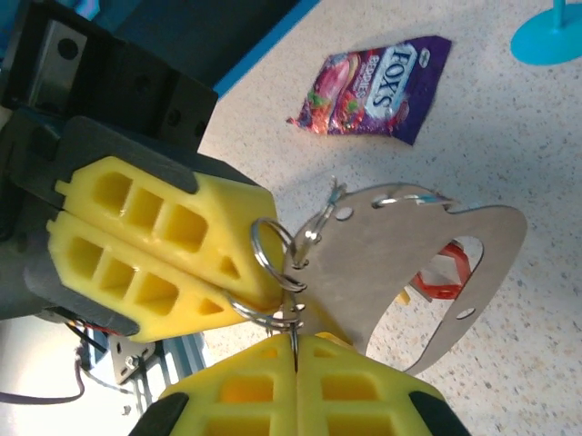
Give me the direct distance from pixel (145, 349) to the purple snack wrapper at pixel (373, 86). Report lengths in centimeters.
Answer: 38.8
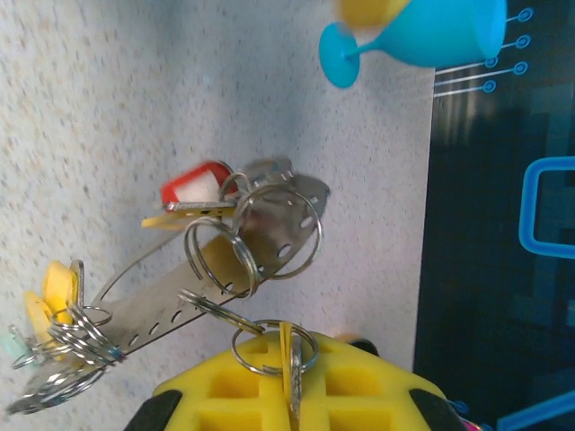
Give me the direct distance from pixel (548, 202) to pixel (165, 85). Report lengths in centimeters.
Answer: 49.7
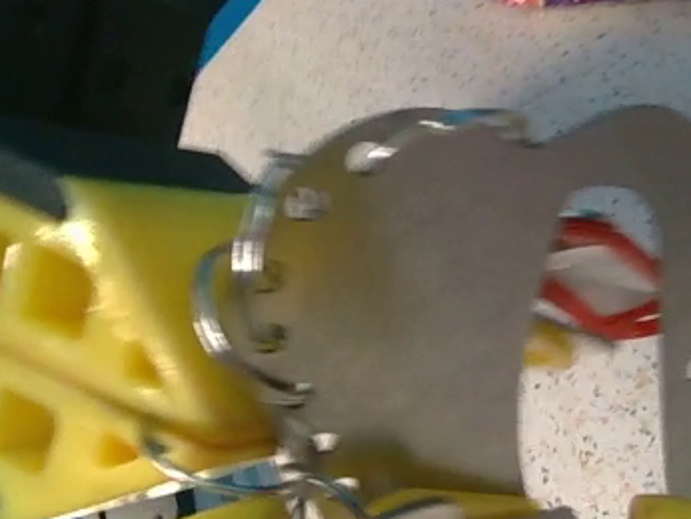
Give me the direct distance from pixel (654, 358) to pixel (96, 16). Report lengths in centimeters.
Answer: 21.5
